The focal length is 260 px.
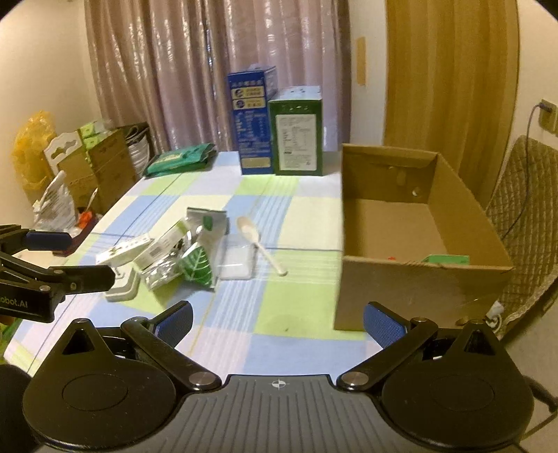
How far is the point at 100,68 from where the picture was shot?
1.299 meters

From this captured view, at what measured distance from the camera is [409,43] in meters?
0.511

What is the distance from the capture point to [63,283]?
127mm

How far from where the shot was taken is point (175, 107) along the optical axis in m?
1.493

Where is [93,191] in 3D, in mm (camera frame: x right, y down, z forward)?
(-947, -254, 1093)

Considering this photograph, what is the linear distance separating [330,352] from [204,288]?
217 millimetres

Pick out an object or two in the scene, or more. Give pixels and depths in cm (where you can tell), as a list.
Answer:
- white spoon (260, 243): 46.9 cm
- clear flat case (237, 261)
- checked tablecloth (296, 303): 36.7 cm

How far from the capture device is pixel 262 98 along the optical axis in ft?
1.801

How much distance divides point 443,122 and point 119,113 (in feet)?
6.832

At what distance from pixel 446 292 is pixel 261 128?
540 mm

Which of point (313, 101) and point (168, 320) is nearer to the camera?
point (168, 320)

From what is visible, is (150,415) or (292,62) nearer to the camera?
(150,415)

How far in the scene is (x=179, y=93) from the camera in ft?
4.701

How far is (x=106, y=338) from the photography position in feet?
0.234

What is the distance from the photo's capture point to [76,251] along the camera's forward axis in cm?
49.8

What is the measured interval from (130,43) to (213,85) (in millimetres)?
735

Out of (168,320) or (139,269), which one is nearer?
(168,320)

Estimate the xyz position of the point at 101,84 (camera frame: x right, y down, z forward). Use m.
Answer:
(-1.338, -1.190, 1.385)
